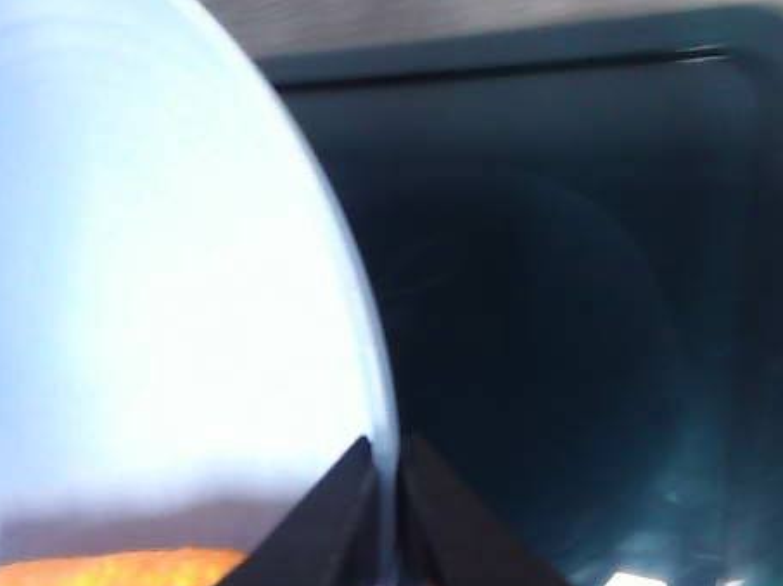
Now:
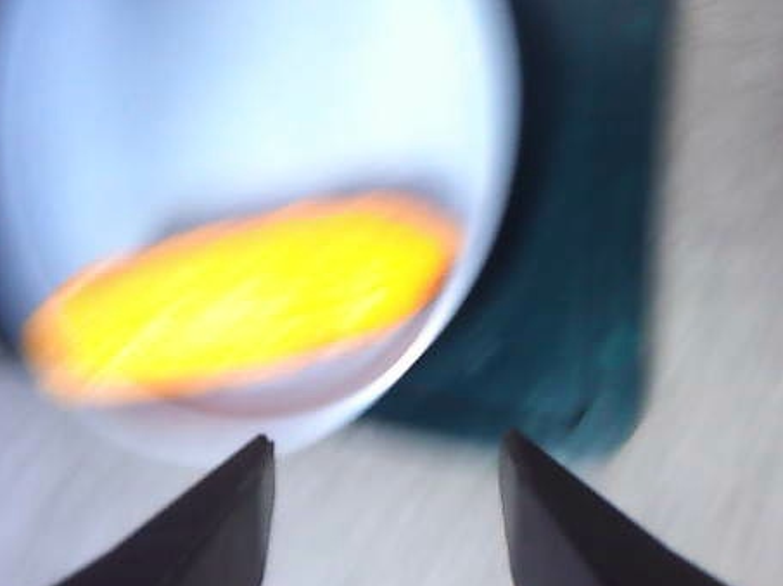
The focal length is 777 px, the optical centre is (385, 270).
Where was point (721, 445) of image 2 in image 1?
out of view
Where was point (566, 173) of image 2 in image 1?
[699, 338]
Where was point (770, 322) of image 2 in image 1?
out of view
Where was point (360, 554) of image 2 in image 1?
out of view
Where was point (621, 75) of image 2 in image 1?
[773, 228]
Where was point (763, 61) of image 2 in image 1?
out of view
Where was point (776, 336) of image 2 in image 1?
out of view
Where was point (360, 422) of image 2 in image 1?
out of view
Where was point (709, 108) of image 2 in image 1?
out of view
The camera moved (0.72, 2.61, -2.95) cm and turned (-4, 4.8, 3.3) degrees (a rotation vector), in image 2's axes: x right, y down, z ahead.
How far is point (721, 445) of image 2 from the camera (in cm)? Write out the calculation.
In image 1: out of view, so can't triangulate
Depth ~ 20.2 cm
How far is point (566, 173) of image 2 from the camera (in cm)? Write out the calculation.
In image 1: (699, 338)
Lens distortion: small
With the camera's turn undone = (699, 338) rotated by (4, -4.8, -3.3) degrees = (627, 267)
Shift in y = 267 - 173 = 94 px
Pixels from centre = 267 - 270 = -3 px
Depth = (focal length * move down - pixels from centre * move ahead) / shift = (777 * 2.61 - (-3) * (-2.95)) / 94 = (2027.97 - 8.85) / 94 = 2019.12 / 94 = 21.5 cm
